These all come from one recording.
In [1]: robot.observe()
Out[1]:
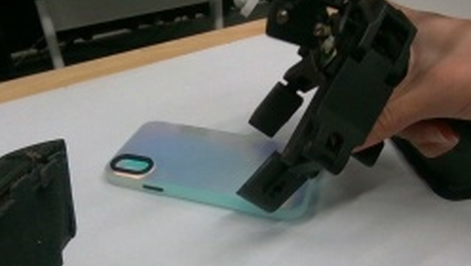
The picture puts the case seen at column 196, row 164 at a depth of 0.296 m.
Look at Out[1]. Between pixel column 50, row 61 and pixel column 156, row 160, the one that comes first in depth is pixel column 156, row 160.
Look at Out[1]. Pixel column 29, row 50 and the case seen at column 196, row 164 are 1.851 m apart.
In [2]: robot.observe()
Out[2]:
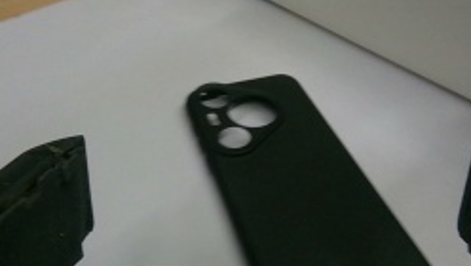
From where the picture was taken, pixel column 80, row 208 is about 0.085 m away.
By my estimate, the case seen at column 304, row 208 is 0.202 m from the camera.
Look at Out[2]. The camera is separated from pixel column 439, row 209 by 0.214 m.
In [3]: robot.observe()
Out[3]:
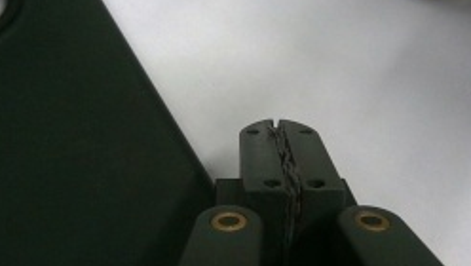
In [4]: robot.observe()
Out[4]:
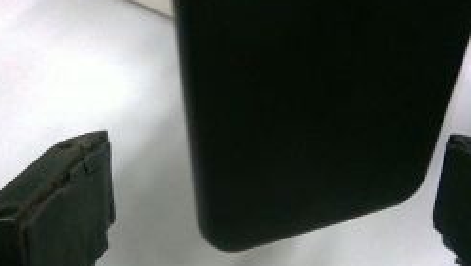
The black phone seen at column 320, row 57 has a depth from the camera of 0.082 m.
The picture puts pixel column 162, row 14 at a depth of 0.296 m.
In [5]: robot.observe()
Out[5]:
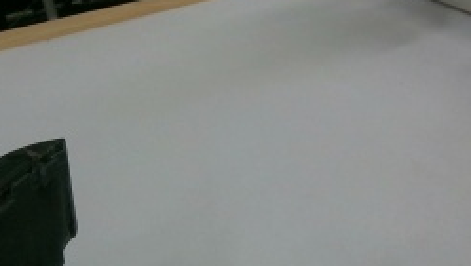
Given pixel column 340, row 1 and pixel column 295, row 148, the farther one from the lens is pixel column 340, row 1.
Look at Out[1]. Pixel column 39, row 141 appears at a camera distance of 0.340 m.
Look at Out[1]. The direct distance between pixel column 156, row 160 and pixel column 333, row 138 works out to 0.145 m.
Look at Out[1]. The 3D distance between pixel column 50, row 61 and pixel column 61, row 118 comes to 1.696 m.
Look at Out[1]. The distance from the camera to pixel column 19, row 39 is 1.749 m.
